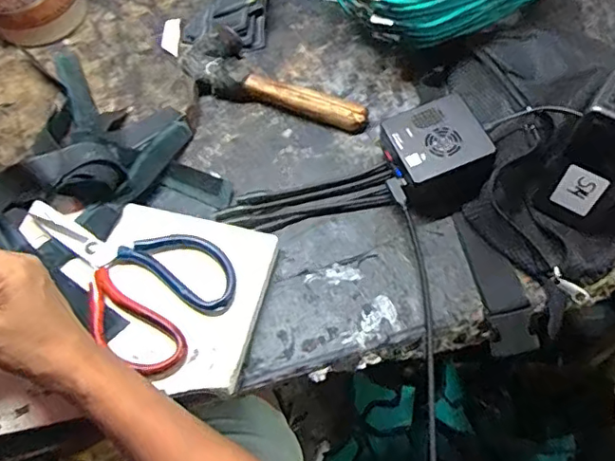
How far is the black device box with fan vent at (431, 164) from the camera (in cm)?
48.9
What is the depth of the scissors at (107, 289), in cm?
44.9
